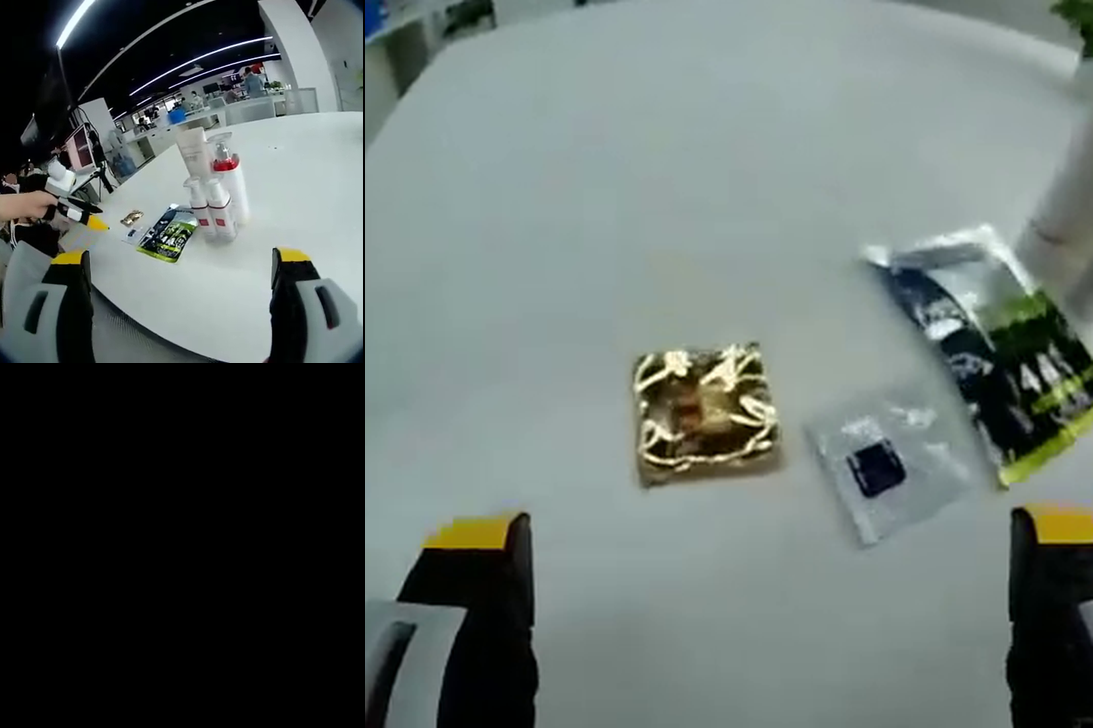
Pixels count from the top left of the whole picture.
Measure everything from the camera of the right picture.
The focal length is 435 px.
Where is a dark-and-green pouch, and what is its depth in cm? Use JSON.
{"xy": [1001, 350], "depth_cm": 21.8}
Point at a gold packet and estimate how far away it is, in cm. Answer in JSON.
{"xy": [707, 413], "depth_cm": 19.2}
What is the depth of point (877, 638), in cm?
13.7
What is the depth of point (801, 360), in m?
0.21
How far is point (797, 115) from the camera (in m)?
0.36
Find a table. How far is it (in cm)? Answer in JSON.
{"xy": [677, 177], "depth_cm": 29.2}
